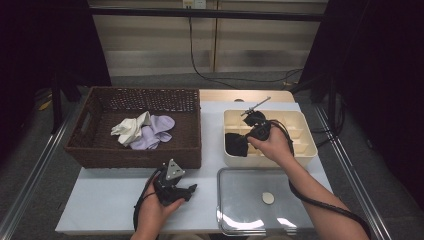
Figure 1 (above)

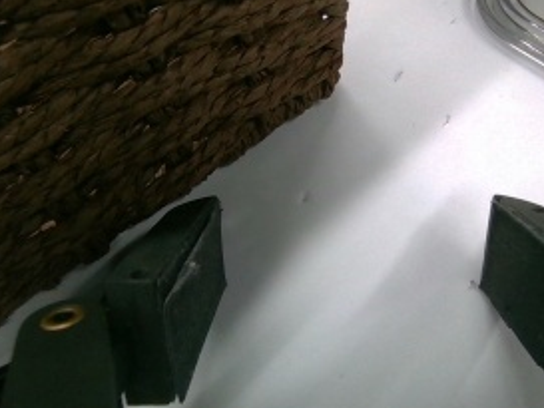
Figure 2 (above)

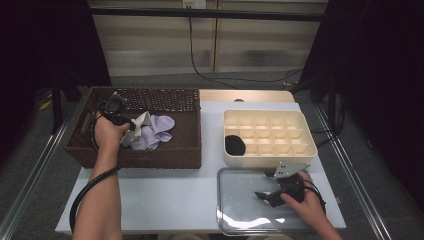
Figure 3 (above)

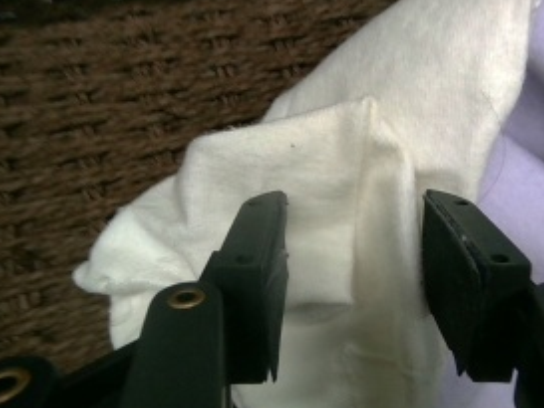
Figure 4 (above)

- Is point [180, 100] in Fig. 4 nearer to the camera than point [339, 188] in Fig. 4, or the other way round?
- Point [339, 188] in Fig. 4 sits closer.
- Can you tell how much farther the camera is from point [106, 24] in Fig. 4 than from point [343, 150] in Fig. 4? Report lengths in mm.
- It's 69 mm farther away.
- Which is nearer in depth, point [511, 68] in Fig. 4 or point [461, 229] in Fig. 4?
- That's point [461, 229] in Fig. 4.
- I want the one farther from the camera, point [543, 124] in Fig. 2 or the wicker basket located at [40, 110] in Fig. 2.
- Point [543, 124] in Fig. 2, it's more distant.
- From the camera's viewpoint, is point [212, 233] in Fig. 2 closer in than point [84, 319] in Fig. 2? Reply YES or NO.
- NO.
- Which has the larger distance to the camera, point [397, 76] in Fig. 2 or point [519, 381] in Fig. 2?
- Point [397, 76] in Fig. 2 is deeper.
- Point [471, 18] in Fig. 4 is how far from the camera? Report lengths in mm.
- Point [471, 18] in Fig. 4 sits about 102 mm away.
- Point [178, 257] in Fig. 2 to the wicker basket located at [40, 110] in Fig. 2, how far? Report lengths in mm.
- Close to 36 mm.
